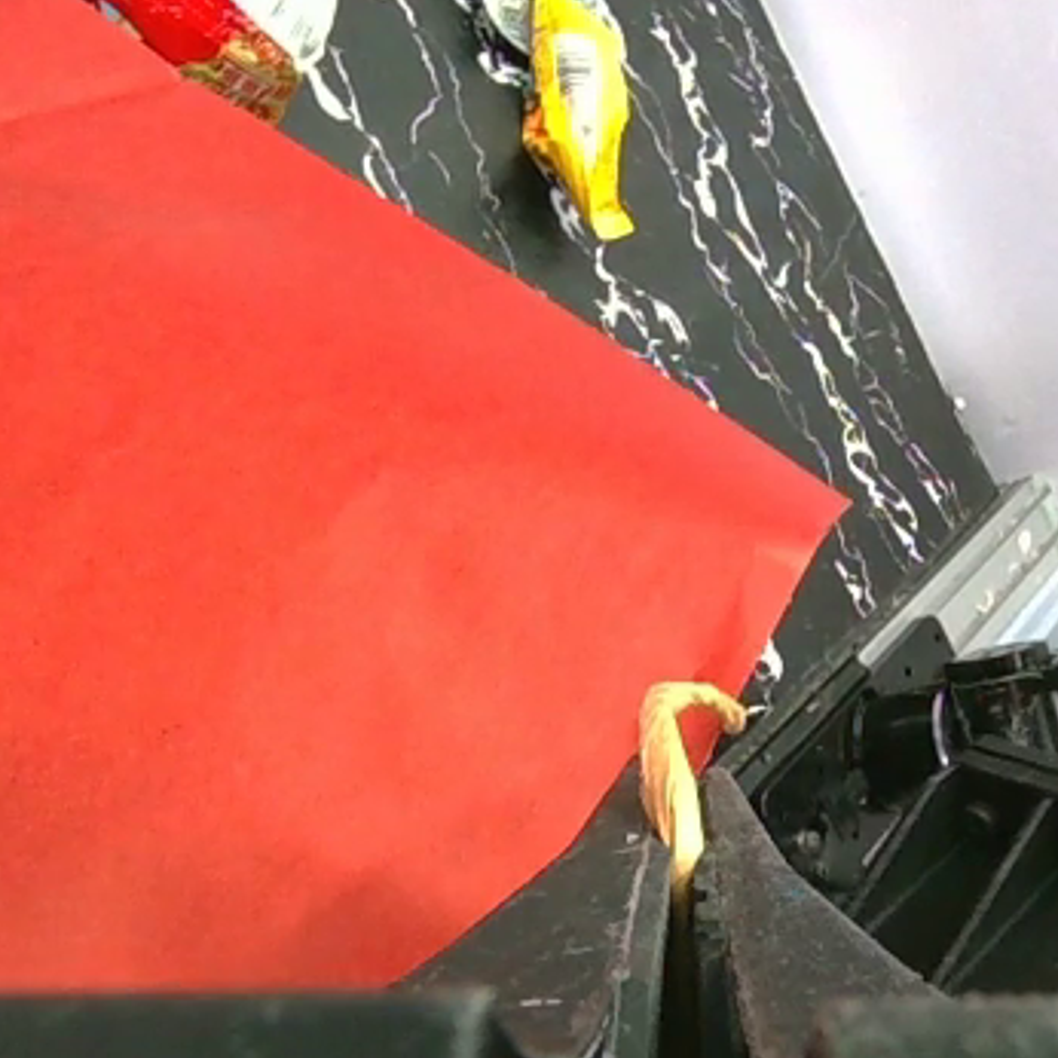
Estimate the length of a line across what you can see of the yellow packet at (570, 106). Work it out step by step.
True size ≈ 4.6 cm
Opposite edges: (529, 108), (627, 105)
Size in pixels = √((627 − 529)² + (108 − 105)²) = 98 px
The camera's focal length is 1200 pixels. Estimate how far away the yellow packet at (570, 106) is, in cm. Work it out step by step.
Depth = focal length × true size / size in pixels = 1200 × 4.6 / 98 = 56.3 cm
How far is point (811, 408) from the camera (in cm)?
67.9
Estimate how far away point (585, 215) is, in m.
0.546
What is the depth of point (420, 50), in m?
0.531
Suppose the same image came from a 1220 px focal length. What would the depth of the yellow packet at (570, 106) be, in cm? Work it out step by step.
Depth = focal length × true size / size in pixels = 1220 × 4.6 / 98 = 57.3 cm
